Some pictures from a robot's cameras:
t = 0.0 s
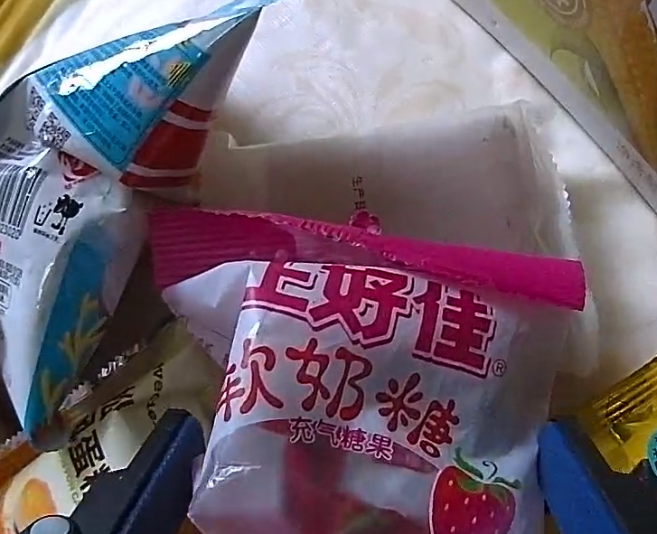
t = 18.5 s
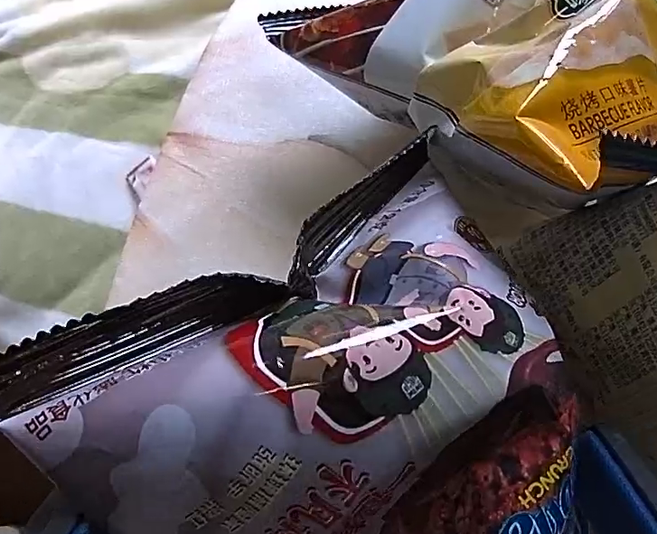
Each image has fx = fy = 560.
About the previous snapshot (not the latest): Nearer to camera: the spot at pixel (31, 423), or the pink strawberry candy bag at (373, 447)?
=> the pink strawberry candy bag at (373, 447)
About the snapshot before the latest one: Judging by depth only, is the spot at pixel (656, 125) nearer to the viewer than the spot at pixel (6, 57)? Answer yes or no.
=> yes
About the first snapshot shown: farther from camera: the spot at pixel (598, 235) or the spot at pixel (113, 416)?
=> the spot at pixel (598, 235)
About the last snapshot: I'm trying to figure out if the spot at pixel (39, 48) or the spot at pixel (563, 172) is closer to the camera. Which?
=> the spot at pixel (563, 172)
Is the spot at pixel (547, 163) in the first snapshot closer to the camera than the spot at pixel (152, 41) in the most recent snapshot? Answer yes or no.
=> yes
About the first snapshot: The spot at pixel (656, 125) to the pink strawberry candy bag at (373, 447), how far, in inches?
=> 4.4 inches
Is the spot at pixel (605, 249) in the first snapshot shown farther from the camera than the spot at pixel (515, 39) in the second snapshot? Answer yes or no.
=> yes
